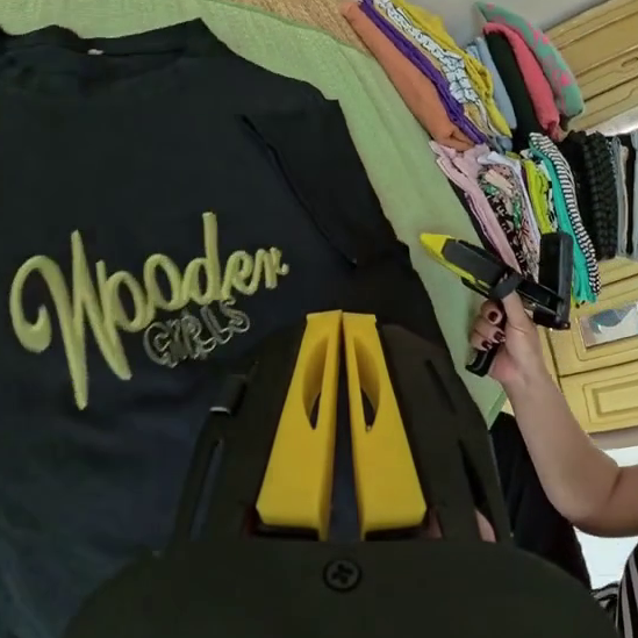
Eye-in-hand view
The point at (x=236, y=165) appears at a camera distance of 39.4 centimeters.
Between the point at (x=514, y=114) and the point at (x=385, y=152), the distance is 101.9 centimeters.
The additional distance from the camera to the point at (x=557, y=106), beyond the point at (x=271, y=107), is 55.7 centimeters.
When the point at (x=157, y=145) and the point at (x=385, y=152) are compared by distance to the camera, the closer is the point at (x=157, y=145).
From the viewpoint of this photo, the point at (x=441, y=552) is 4.7 centimeters away.
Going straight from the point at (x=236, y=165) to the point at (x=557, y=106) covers 150.2 centimeters.
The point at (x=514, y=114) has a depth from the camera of 113.0 centimeters.
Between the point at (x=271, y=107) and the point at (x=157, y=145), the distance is 22.1 centimeters.
